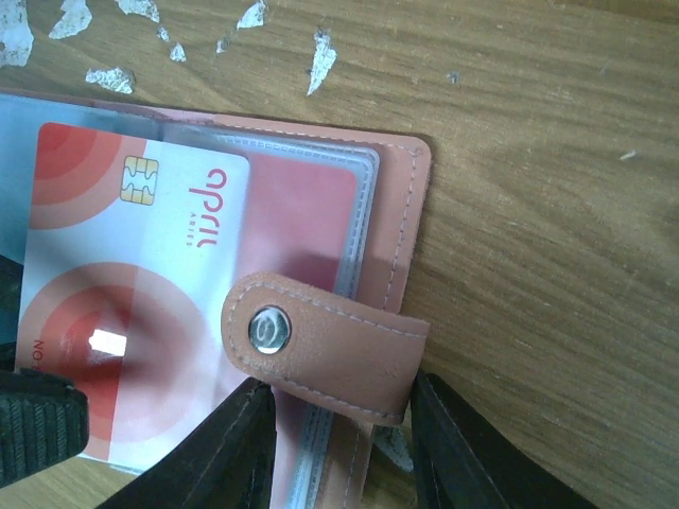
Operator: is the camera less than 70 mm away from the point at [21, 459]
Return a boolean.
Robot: False
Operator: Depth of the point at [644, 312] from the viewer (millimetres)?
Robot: ~82 mm
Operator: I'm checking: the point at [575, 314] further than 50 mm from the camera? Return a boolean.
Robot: True
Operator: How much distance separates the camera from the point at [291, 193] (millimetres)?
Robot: ~98 mm
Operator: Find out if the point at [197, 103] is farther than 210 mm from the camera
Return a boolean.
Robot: False
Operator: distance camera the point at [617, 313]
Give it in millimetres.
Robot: ~84 mm
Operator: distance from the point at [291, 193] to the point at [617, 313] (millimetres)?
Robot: ~75 mm
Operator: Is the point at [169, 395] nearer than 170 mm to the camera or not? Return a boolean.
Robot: True
